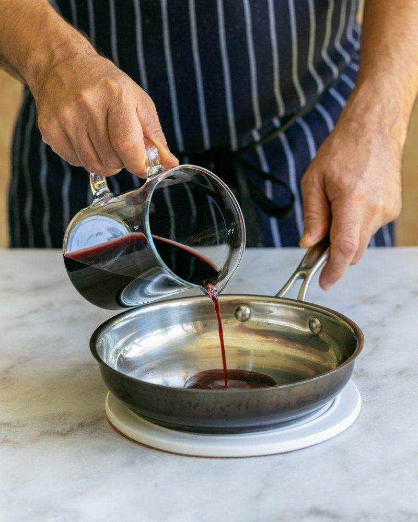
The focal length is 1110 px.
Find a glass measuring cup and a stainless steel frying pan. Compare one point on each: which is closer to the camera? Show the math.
Glass measuring cup: at (155, 236), depth ≈ 84.9 cm
Stainless steel frying pan: at (251, 343), depth ≈ 95.0 cm
Comparison: 84.9 < 95.0
Answer: glass measuring cup
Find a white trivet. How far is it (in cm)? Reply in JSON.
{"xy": [241, 441], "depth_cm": 78.0}
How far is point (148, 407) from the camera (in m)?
0.772
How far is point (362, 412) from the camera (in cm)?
83.2
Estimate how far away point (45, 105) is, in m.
0.898
